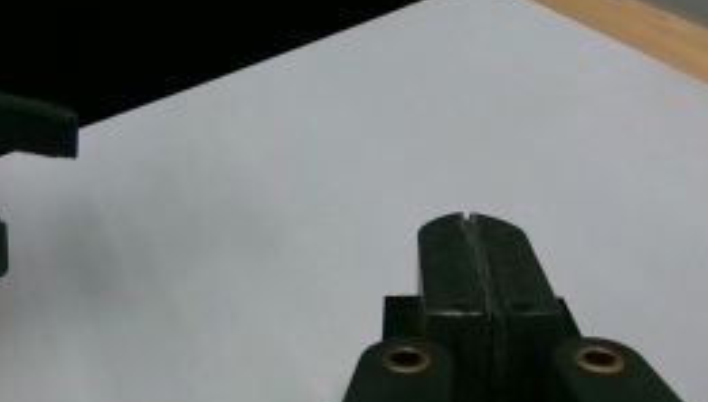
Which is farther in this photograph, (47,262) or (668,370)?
(47,262)

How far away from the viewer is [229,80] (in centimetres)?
45.2

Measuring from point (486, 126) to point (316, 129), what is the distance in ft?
0.36

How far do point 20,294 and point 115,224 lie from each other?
58mm

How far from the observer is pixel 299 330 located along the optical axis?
0.27 m

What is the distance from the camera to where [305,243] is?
1.019ft

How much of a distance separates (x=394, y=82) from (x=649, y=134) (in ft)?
0.56

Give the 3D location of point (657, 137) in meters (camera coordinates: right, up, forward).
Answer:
(0.177, 0.037, 0.328)

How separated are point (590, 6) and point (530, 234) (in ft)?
0.98

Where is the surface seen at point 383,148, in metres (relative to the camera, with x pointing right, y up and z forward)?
(0.019, 0.032, 0.361)

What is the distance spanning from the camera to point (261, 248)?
12.29 inches

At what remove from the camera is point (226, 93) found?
0.44 m

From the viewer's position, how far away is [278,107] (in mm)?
412

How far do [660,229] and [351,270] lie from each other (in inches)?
6.06

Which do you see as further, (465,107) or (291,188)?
(465,107)

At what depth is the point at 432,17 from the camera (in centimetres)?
47.9

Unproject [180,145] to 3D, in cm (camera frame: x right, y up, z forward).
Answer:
(-11.1, 3.5, 39.5)

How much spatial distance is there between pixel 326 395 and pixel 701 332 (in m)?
0.16

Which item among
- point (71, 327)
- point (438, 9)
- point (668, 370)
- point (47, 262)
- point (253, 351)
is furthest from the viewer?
point (438, 9)

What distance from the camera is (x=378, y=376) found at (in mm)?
67

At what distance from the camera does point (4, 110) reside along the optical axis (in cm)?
28.1

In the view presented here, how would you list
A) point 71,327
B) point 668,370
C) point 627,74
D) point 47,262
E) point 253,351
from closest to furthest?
point 668,370 → point 253,351 → point 71,327 → point 47,262 → point 627,74

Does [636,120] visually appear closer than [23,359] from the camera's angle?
No
